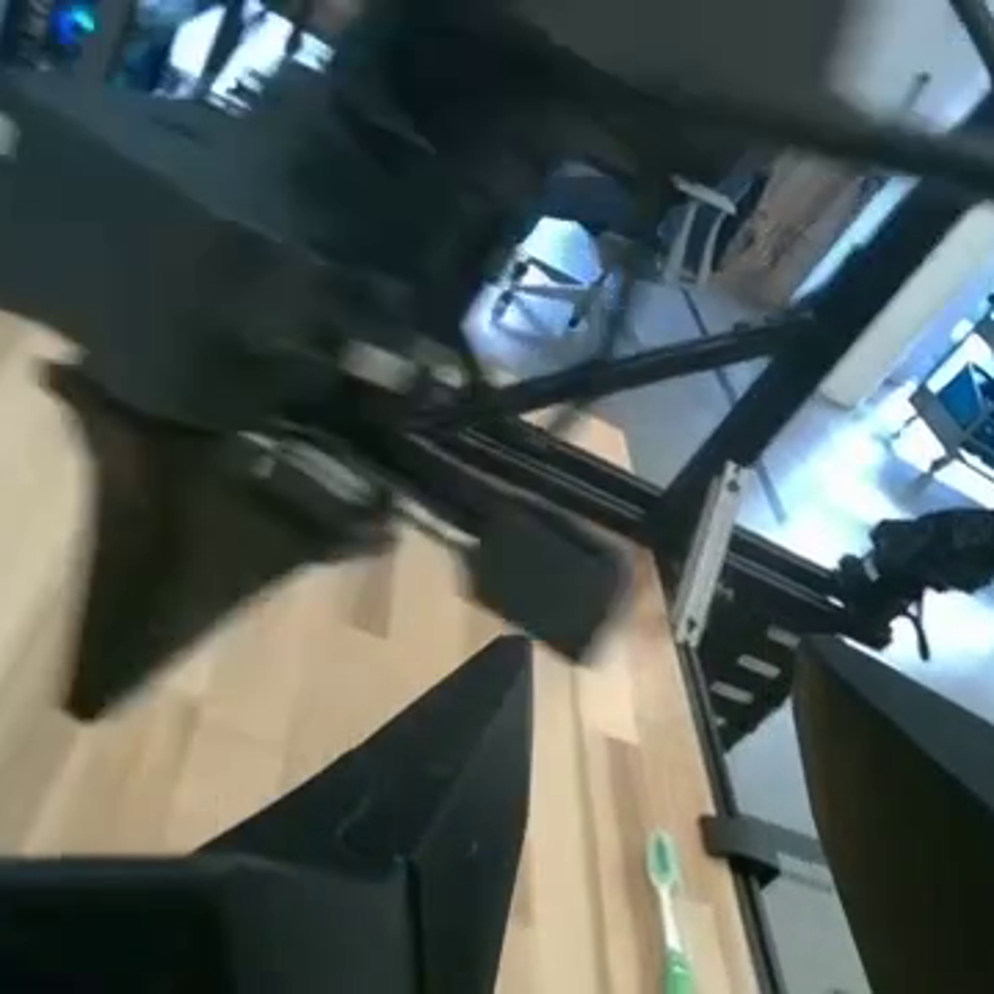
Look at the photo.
Prompt: How far forward must the end effector still travel before its fingertips come level with the green toothbrush near (661, 851) in cm? No need to be exact.
Response: roughly 32 cm

